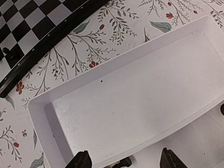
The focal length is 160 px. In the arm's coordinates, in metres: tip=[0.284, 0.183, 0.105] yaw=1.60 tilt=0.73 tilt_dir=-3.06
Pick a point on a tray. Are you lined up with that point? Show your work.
Tray: at (169, 81)
Where the gripper would land if lowered vertically: (128, 141)
Gap right in the image ≈ 0.054 m
Gap up in the image ≈ 0.072 m
Image right, in the arm's axes = (cos(yaw), sin(yaw)) = (cos(1.60), sin(1.60)) = (-0.029, 1.000)
Image up, in the arm's axes = (-sin(yaw), cos(yaw)) = (-1.000, -0.029)
Move = gap right × image right + gap up × image up = 0.054 × (-0.029, 1.000) + 0.072 × (-1.000, -0.029) = (-0.074, 0.052) m
Goal = tip + move = (0.284, 0.183) + (-0.074, 0.052) = (0.210, 0.235) m
Length of the move = √((-0.074)² + 0.052²) = 0.090 m
Lined up (within 0.02 m)? 0.090 ≥ 0.02, so no
